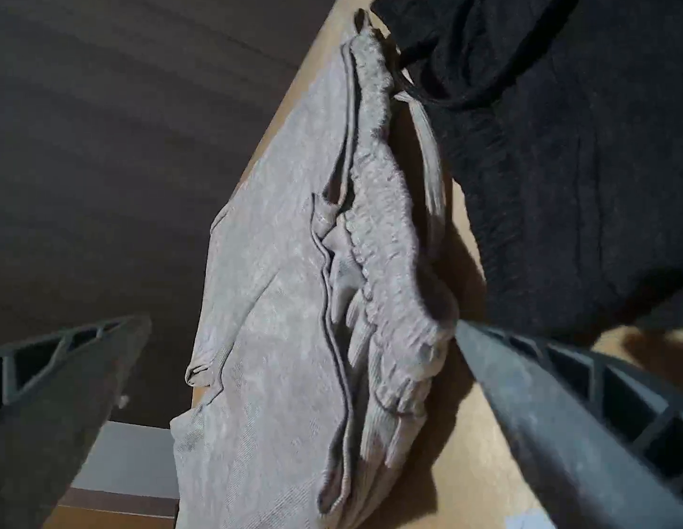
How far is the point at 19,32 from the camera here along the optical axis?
3.038ft

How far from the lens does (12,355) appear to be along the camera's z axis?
7.3 centimetres

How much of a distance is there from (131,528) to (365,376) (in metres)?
1.92

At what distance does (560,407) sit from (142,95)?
49.58 inches

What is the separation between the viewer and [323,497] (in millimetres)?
204

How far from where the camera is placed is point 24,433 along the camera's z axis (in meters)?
0.07

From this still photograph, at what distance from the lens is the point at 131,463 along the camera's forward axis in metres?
1.45

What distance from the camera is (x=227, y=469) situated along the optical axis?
404 millimetres

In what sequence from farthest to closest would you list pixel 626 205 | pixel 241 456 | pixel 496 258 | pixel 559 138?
pixel 241 456, pixel 496 258, pixel 559 138, pixel 626 205

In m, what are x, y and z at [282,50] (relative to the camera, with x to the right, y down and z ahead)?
(-0.139, -0.512, 1.047)

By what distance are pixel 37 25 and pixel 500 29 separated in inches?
45.98

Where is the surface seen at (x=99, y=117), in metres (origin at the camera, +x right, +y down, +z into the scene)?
(-0.661, -0.391, 1.154)

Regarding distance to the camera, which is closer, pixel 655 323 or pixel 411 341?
pixel 655 323

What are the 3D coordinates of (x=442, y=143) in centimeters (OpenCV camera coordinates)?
(5.1, -5.9, 22.6)

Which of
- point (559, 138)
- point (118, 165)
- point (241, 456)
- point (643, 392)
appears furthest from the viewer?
point (118, 165)

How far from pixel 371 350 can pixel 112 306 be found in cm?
206.5

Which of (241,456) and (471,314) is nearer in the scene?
(471,314)

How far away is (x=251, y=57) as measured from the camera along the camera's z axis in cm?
105.2

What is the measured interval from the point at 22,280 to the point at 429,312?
2.11 metres

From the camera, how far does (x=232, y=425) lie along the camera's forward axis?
0.42 meters

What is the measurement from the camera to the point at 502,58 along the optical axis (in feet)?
0.60

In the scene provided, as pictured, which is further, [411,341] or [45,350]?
[411,341]

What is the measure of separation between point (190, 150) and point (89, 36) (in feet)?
1.37
